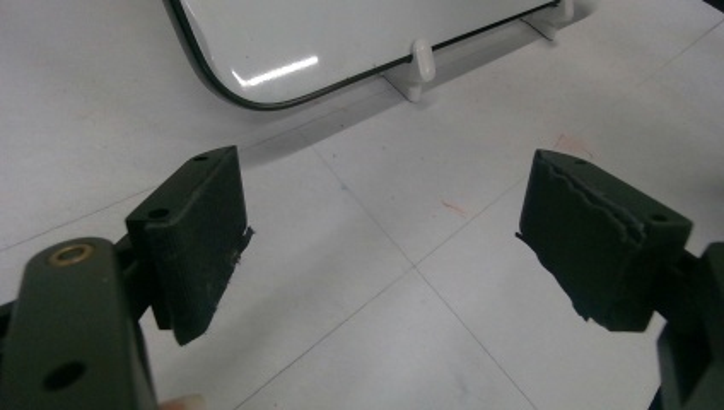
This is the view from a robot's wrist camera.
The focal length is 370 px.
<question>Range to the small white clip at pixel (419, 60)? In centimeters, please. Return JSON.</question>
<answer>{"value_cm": 20}</answer>
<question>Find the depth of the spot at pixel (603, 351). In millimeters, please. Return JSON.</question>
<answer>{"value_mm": 165}</answer>
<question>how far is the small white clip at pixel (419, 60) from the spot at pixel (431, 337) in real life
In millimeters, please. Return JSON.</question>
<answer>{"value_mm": 140}</answer>
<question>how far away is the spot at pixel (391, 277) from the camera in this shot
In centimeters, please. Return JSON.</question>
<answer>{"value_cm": 16}</answer>
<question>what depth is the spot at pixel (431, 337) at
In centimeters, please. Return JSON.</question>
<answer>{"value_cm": 15}</answer>
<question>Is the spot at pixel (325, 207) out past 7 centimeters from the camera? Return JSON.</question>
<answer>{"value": true}</answer>
